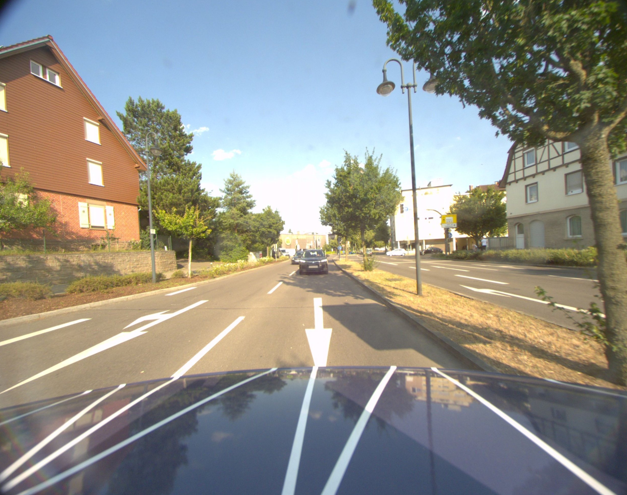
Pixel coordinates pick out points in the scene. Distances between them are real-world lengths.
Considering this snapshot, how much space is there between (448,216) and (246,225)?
80.1 feet

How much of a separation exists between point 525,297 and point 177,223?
14452mm

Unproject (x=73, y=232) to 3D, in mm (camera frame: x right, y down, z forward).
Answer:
(-15520, -970, 15026)

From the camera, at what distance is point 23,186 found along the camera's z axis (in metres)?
11.4

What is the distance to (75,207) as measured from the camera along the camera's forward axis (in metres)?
15.2

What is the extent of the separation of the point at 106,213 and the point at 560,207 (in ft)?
108

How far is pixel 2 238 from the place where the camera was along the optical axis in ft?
40.2

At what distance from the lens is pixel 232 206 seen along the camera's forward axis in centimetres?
2945

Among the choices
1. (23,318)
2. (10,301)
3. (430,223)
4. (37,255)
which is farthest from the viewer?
(430,223)

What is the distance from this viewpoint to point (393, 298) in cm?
701

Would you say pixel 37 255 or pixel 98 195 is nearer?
pixel 37 255

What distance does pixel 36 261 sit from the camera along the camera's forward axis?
11276 millimetres

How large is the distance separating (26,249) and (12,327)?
39.2 feet

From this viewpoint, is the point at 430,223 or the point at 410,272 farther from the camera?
the point at 430,223

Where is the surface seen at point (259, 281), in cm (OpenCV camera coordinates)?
(-300, 190, 1273)

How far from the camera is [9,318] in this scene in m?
5.81

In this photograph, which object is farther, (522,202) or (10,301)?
(522,202)

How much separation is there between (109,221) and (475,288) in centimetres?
2303

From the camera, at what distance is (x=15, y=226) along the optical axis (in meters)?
11.4

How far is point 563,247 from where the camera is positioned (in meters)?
16.6

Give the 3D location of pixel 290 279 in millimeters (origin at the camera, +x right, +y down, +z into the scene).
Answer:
(-1366, 1867, 13632)

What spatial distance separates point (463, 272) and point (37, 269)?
2296cm

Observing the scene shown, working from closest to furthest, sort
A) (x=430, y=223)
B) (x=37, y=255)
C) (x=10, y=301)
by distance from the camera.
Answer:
(x=10, y=301)
(x=37, y=255)
(x=430, y=223)
